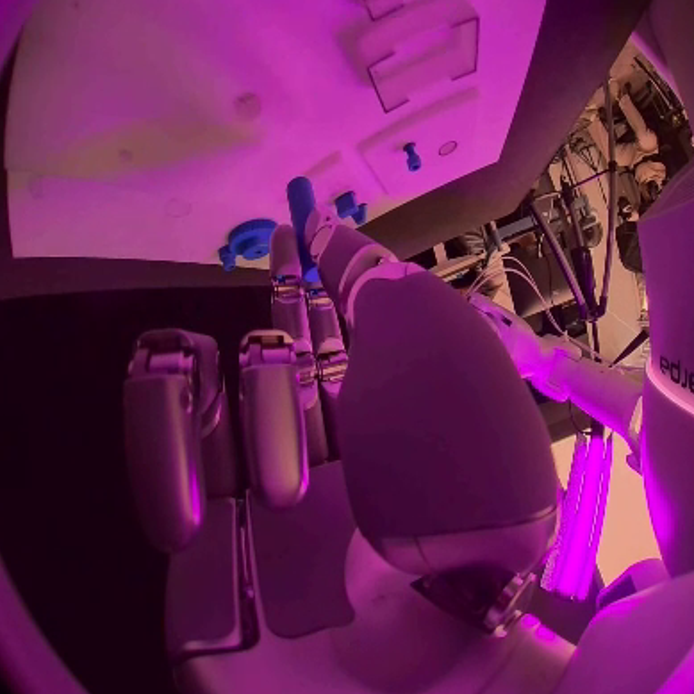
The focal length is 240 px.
Operator: What's the spatial distance between the point at (x=270, y=191) and the point at (x=184, y=129)?
[1] 10.1cm
[2] 1.9cm
[3] 5.8cm
[4] 3.3cm
Robot: [1]
Operator: What's the spatial distance between the point at (x=564, y=341) and the point at (x=459, y=190)?
[1] 21.5cm
[2] 34.1cm
Robot: [2]
Operator: What's the spatial distance between the point at (x=528, y=77) and the point at (x=270, y=204)?
[1] 26.9cm
[2] 14.4cm
Robot: [1]
Operator: What's the range from the camera to the point at (x=184, y=129)?
[1] 6.6cm
[2] 10.4cm
Robot: [2]
Operator: Camera-to-point at (x=528, y=77) range?
[1] 5.6cm
[2] 24.8cm
[3] 2.7cm
[4] 11.8cm
Robot: [4]
Operator: How far does the camera sit from the point at (x=270, y=191)?
[1] 41.1cm
[2] 20.1cm
Robot: [2]
Operator: The point at (x=270, y=204) or the point at (x=564, y=341): which one is nearer the camera?
[1] the point at (x=270, y=204)
[2] the point at (x=564, y=341)
Robot: [1]
Operator: For my depth test, please say which of the point at (x=459, y=190) and the point at (x=214, y=136) is the farther object.
[1] the point at (x=459, y=190)
[2] the point at (x=214, y=136)
Robot: [1]
